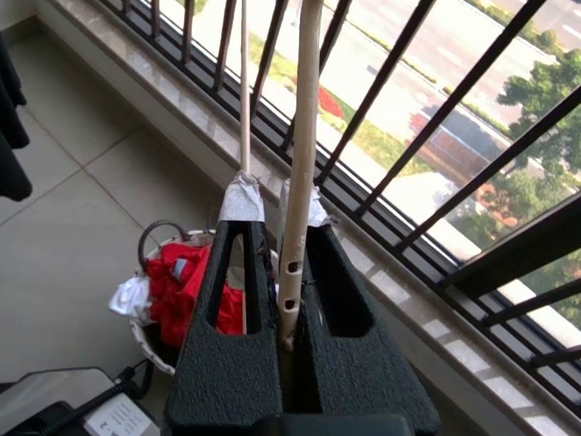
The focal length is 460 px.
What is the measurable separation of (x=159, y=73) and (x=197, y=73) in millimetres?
125

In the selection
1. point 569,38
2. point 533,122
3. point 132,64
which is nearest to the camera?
point 569,38

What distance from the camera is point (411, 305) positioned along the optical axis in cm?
114.7

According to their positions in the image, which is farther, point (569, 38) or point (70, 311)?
point (70, 311)

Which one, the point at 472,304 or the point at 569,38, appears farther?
the point at 472,304

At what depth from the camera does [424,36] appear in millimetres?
791

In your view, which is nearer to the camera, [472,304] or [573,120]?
[573,120]

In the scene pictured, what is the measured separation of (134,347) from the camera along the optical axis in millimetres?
1214

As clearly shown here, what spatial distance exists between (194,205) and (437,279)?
28.42 inches

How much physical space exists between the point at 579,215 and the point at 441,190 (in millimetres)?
256

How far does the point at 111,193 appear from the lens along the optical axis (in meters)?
1.38

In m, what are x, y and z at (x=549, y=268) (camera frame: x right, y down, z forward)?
(0.494, 0.097, 0.966)

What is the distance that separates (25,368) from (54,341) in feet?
0.31

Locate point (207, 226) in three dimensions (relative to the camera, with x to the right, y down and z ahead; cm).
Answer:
(-25.3, 2.4, 140.3)

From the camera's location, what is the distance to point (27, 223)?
50.61 inches

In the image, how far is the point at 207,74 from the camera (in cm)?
125.0

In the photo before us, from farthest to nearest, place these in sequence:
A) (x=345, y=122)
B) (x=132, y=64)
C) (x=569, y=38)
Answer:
(x=132, y=64) > (x=345, y=122) > (x=569, y=38)

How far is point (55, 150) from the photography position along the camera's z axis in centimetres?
140.0

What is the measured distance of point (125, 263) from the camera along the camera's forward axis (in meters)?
1.30

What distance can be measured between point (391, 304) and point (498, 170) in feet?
1.42

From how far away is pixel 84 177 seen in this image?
138.4cm

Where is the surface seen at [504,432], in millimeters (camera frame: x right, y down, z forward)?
(506, 513, 1193)

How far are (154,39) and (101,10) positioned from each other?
0.23m
